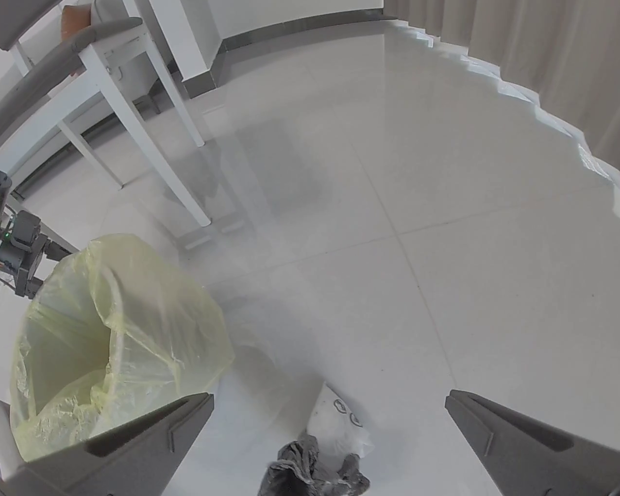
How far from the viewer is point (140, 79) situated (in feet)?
2.773

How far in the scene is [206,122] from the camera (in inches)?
34.05

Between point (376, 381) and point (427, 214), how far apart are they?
0.320 meters

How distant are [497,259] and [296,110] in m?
0.711

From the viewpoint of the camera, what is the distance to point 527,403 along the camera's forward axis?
249 millimetres

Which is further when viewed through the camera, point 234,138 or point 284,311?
point 234,138

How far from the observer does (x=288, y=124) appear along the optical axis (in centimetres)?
73.3

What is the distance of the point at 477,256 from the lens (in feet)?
1.285

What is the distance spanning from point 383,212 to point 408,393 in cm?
32.8

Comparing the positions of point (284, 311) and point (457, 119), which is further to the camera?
point (457, 119)

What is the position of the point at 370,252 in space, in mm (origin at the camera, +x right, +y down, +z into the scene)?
(108, 7, 443)

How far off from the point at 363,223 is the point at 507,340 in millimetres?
325

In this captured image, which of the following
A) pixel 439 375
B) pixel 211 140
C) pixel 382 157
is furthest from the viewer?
pixel 211 140

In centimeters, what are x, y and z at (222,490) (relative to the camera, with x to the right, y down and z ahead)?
(-14.0, 36.1, 27.2)

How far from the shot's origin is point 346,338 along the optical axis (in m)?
0.370

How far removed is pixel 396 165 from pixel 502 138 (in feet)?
1.089

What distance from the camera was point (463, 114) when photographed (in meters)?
0.624

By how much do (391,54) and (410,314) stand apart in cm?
115.6

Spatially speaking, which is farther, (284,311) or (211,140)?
(211,140)

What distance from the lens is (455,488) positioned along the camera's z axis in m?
0.215

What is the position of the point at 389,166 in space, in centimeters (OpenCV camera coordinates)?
(17.9, -18.7, 55.1)

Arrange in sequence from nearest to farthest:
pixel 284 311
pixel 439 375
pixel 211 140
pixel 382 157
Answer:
pixel 439 375, pixel 284 311, pixel 382 157, pixel 211 140

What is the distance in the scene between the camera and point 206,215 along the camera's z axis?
1.826 feet
